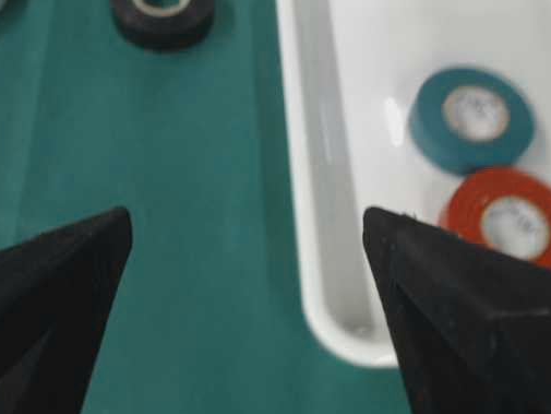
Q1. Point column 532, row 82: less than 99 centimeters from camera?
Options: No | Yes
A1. Yes

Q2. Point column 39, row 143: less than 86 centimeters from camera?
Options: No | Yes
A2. Yes

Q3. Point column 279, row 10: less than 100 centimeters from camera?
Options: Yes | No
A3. Yes

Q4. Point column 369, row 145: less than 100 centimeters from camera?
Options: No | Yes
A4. Yes

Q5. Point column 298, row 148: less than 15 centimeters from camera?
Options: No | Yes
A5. No

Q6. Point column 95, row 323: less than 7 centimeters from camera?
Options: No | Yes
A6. No

